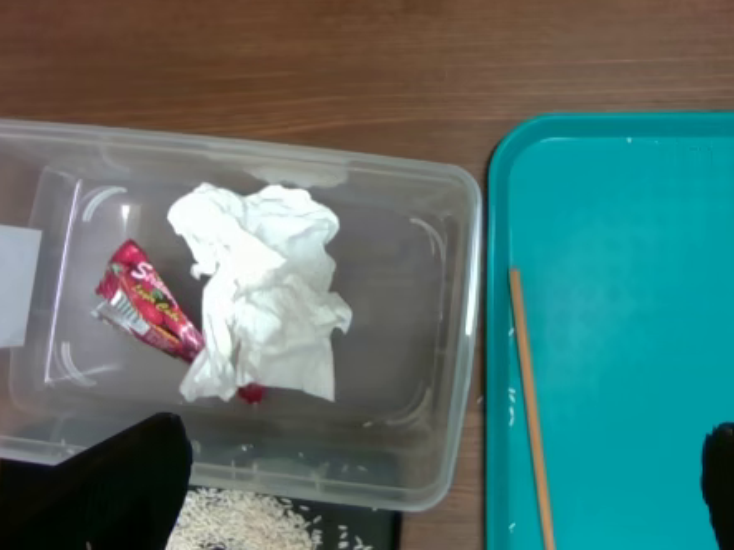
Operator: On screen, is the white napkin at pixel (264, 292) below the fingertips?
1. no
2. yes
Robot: 1
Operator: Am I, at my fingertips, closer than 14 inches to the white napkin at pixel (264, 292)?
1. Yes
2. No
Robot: 1
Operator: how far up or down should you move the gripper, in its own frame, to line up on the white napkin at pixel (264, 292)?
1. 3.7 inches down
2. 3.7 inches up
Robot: 1
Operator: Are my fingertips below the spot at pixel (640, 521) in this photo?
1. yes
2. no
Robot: 2
